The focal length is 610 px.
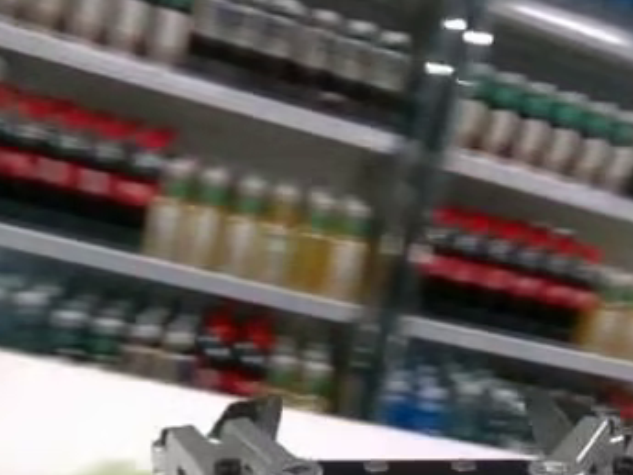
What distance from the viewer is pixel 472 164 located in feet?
4.155

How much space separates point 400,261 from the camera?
1162mm

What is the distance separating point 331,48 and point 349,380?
67.0 centimetres

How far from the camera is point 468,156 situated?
125.8 cm

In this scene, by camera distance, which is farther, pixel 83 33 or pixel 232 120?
pixel 232 120

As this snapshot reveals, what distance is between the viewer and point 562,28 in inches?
51.94

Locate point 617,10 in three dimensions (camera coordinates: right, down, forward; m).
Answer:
(0.673, -0.508, 1.307)

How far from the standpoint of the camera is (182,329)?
129.1 cm

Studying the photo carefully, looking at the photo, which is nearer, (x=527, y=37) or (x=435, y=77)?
(x=435, y=77)

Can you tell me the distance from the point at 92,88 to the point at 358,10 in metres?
0.648

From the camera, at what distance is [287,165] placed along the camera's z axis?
5.003 feet

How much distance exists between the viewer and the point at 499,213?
1545mm

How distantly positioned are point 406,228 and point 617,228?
32.55 inches

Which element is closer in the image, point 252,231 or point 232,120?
point 252,231

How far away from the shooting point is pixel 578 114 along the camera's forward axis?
4.248ft

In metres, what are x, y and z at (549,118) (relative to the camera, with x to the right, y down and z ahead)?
(0.512, -0.261, 1.294)

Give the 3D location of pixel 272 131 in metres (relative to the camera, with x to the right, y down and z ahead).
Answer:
(-0.104, -0.259, 1.511)

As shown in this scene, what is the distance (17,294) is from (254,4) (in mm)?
730

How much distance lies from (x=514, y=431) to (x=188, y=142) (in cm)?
102.2

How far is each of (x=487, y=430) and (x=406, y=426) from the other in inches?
7.47

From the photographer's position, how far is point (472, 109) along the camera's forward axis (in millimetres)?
1263
